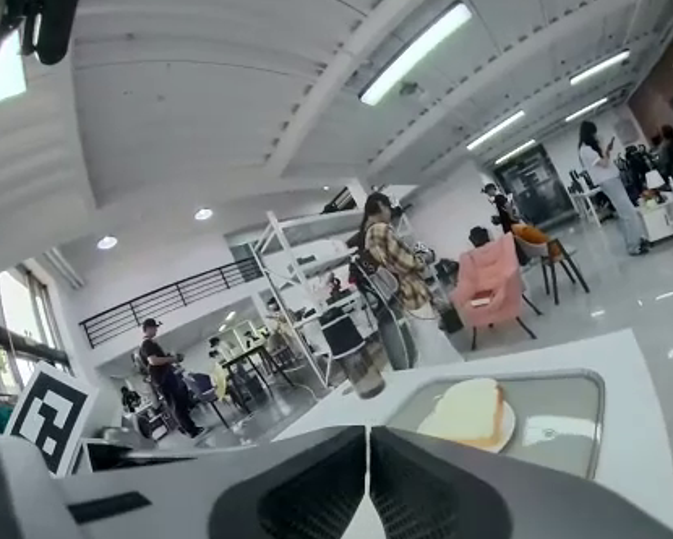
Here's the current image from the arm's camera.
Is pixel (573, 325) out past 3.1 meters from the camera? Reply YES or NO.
NO

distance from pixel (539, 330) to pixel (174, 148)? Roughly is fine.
roughly 3.6 meters

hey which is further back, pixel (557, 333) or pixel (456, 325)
Farther: pixel (456, 325)

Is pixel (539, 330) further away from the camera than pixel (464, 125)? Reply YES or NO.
NO

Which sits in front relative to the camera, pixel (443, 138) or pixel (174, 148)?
Pixel (174, 148) sits closer.

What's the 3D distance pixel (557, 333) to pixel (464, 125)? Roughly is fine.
I'd say 4.0 meters.

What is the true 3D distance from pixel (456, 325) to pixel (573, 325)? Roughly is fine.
Just about 1.4 meters.

